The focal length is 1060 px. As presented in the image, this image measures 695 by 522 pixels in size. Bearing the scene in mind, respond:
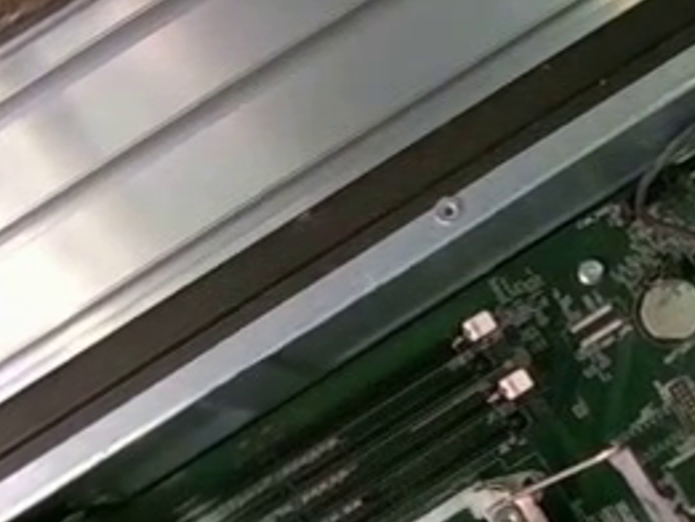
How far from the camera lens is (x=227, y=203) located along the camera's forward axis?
0.371 meters

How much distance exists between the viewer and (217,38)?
38.2cm

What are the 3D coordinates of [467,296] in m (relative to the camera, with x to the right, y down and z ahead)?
(0.038, 0.012, 0.332)

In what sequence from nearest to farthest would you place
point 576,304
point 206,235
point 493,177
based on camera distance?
point 493,177 → point 576,304 → point 206,235

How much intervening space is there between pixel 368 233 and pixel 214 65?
206 millimetres

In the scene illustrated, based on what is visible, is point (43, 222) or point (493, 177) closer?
point (493, 177)

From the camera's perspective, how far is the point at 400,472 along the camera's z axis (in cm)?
32.7

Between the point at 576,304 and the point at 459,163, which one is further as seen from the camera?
the point at 576,304

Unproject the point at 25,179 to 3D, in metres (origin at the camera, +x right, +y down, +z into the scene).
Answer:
(-0.112, -0.028, 0.383)

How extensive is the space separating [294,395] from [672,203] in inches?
5.32

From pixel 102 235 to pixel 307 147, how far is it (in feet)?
0.253

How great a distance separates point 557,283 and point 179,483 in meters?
0.136

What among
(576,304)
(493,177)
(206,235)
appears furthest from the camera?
(206,235)

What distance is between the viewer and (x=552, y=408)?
0.325m

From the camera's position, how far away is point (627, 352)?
12.80 inches

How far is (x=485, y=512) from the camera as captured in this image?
0.319 m

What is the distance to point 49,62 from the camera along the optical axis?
388 mm

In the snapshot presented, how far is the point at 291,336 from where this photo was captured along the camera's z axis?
0.189 meters

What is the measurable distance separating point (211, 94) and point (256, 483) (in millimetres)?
137

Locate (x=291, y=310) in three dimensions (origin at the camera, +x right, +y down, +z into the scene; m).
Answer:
(-0.010, 0.009, 0.189)

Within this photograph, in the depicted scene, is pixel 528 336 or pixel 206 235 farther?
pixel 206 235

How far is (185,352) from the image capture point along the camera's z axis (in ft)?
0.624
